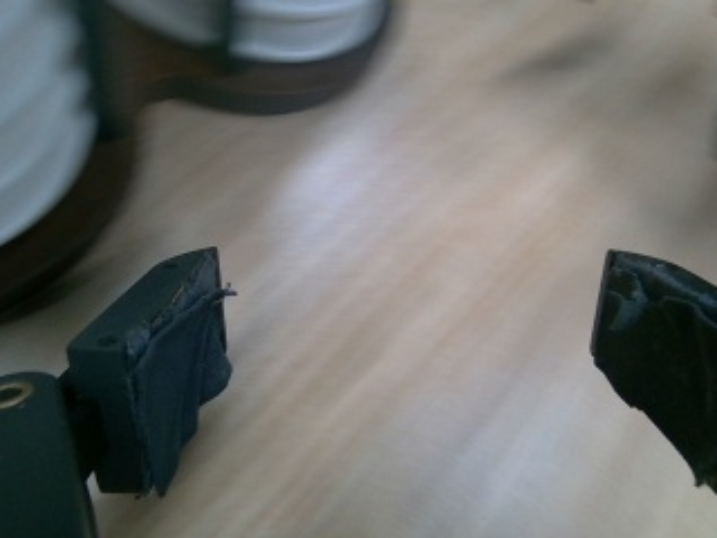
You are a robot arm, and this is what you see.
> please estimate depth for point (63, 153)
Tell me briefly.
From the lens, point (63, 153) is about 0.105 m away.
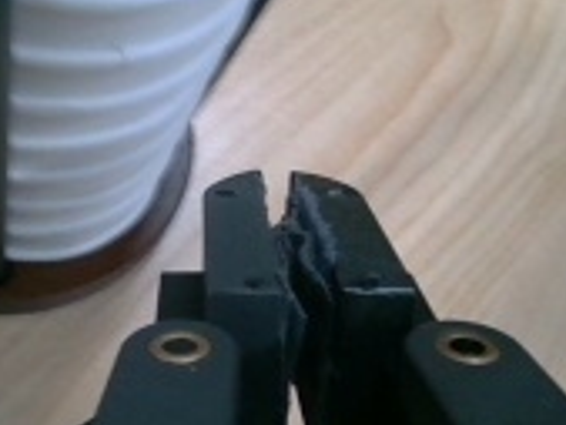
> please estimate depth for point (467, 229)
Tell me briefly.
From the lens, point (467, 229) is about 0.258 m away.
